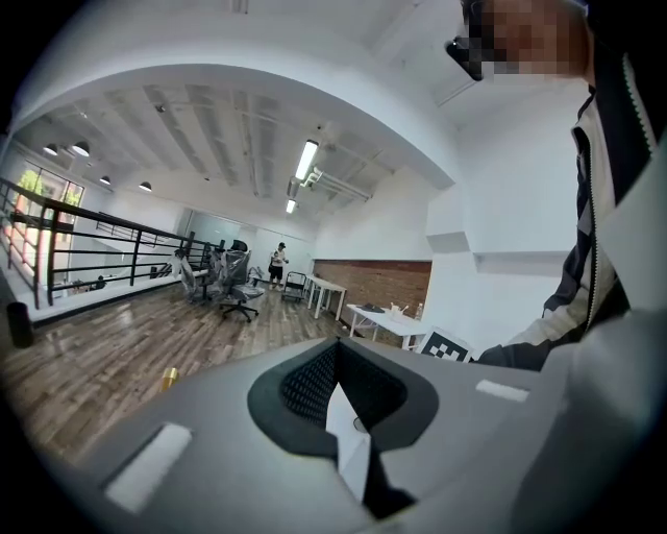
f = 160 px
Please tell me whether the point at <378, 143> or the point at <214, 141> is farther from the camera. -> The point at <214, 141> lies farther out.
For this image, determine the depth of the point at <479, 219>. Give it in m. -> I'd say 1.10m.
The point at <275, 221> is how far from the camera in m? -> Depth: 5.41m.
Is the point at <434, 142> at a shallower depth than the point at <346, 185>? (yes/no) -> yes
Report the depth value at the point at <229, 250>. Give it in m. -> About 2.23m from the camera.
Estimate, in the real 3D scene, the distance from the point at <229, 250> to the point at <214, 141>. Give it in m. -> Roughly 3.21m.
